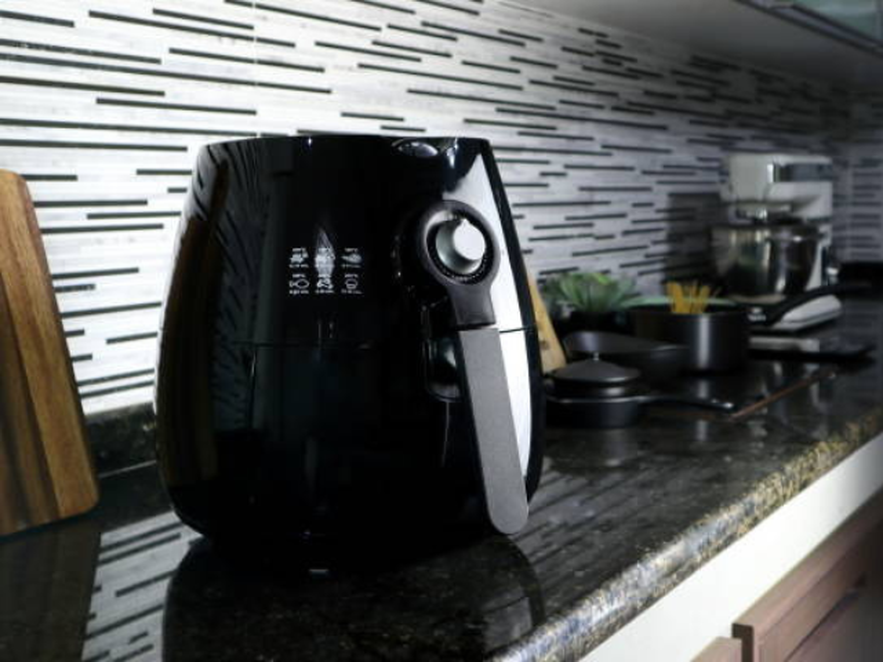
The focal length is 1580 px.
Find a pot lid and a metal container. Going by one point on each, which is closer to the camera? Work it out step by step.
Pot lid: at (595, 374), depth ≈ 202.2 cm
Metal container: at (765, 258), depth ≈ 288.8 cm
Comparison: 202.2 < 288.8
Closer: pot lid
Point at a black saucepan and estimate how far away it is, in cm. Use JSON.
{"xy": [720, 327], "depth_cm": 234.9}
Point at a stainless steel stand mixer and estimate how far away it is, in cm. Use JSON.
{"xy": [778, 233], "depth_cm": 287.4}
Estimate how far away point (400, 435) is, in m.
1.487
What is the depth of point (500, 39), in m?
2.483
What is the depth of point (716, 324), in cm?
234.3
